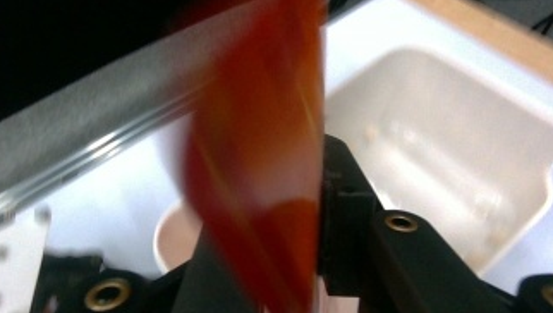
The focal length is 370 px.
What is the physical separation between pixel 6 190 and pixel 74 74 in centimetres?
42.9

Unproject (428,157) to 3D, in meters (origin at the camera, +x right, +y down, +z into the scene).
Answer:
(0.127, 0.001, 0.318)

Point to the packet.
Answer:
(265, 174)

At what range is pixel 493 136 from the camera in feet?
0.867

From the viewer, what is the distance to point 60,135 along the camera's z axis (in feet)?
4.035

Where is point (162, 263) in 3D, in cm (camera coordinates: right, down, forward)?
(-6.5, 6.1, 20.9)

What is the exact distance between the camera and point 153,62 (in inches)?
49.72

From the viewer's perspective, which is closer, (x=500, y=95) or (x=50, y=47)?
(x=500, y=95)

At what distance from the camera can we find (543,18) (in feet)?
4.035

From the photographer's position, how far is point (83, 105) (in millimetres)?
1270

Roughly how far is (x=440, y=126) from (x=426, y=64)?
0.178 ft

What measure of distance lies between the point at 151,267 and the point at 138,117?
102.8 cm

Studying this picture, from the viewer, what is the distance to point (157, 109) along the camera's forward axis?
1.260 m

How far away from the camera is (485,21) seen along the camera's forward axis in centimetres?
43.0

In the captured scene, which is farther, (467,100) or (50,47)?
(50,47)

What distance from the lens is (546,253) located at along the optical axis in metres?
0.276

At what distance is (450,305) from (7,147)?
1509 millimetres

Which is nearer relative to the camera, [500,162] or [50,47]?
[500,162]
